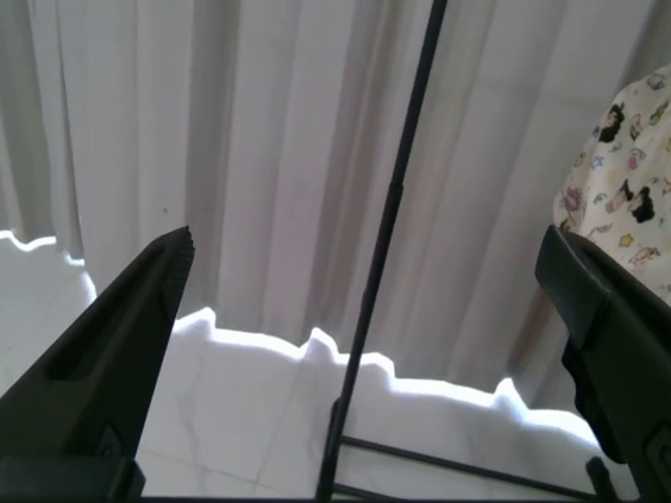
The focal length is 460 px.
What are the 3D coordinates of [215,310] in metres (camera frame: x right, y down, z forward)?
(-0.402, 0.201, 1.529)

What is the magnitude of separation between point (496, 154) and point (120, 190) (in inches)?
45.66

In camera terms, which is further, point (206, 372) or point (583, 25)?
point (206, 372)

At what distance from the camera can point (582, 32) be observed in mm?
1010

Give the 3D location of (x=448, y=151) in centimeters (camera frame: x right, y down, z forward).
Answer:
(30.1, -26.6, 121.2)

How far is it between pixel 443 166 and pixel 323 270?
488 millimetres

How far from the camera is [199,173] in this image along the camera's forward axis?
1.380m

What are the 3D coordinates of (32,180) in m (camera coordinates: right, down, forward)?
(-1.070, -0.250, 1.580)

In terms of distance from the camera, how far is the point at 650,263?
717 mm

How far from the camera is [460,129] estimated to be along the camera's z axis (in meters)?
1.173

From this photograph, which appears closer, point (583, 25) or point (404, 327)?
point (583, 25)

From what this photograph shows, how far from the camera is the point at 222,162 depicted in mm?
1361

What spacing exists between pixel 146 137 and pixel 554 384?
142.3cm

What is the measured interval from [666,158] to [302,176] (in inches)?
33.54

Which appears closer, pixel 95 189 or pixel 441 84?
pixel 441 84

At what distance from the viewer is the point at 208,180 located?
1.389 m

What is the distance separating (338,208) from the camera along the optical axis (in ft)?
4.452

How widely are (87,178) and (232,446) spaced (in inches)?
39.41

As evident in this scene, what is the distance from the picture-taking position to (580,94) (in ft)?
3.492

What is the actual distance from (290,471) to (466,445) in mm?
498

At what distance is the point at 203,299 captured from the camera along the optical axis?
5.024 feet
